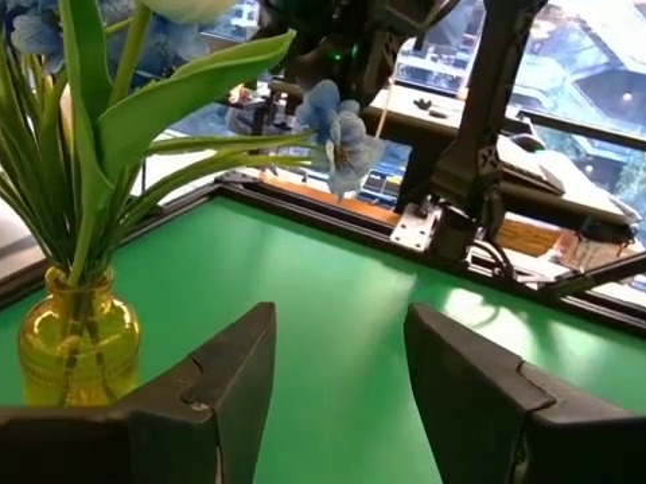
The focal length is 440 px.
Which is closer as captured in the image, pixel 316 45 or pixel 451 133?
pixel 316 45

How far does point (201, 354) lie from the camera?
7.4 centimetres

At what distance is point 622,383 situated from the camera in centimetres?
48.6

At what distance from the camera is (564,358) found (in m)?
0.504

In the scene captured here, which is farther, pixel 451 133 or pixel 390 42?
pixel 451 133

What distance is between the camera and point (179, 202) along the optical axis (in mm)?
622

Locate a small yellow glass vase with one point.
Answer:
(73, 342)

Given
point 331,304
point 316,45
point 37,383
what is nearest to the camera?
point 37,383

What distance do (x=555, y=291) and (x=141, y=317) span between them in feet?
1.729

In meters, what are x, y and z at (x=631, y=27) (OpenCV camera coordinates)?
(1.910, -1.330, 2.783)

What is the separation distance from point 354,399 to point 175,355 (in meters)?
0.160

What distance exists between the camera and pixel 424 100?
43.34 inches

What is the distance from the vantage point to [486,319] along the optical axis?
545mm

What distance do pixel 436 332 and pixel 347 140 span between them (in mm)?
257

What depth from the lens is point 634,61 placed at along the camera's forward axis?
9.317 ft

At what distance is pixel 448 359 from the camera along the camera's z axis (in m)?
0.081

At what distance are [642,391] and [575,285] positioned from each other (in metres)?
0.152

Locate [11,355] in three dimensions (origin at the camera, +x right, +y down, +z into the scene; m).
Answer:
(-0.247, 0.090, 0.330)
